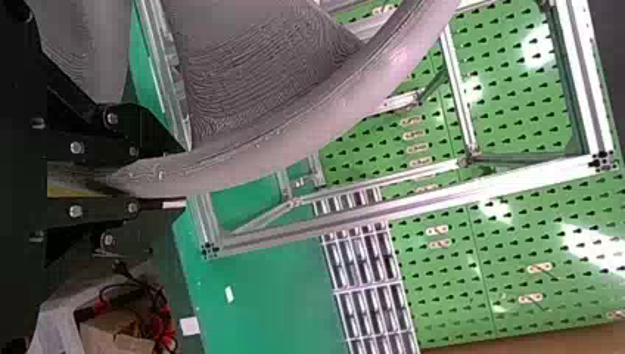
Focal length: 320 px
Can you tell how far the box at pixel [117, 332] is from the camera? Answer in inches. 29.3in
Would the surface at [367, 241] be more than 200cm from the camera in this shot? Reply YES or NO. NO
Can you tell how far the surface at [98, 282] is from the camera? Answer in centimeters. 83.6cm
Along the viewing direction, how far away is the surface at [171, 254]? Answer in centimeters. 33.9cm
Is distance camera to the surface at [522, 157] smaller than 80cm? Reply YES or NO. YES
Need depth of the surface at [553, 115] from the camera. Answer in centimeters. 105.0cm
